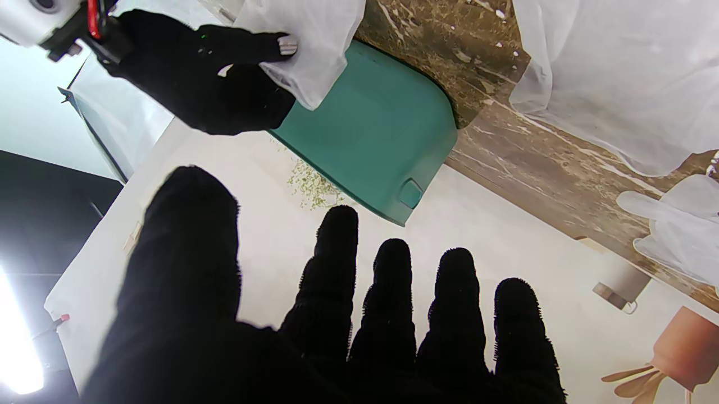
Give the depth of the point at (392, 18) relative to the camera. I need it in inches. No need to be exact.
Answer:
Approximately 10 in.
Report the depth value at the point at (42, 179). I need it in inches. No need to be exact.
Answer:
The depth is 101 in.
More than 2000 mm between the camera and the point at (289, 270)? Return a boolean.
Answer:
false
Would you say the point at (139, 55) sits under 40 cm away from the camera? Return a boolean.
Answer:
true
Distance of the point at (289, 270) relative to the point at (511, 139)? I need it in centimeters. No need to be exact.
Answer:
~60 cm
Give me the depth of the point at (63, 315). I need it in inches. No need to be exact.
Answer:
Looks like 40 in.
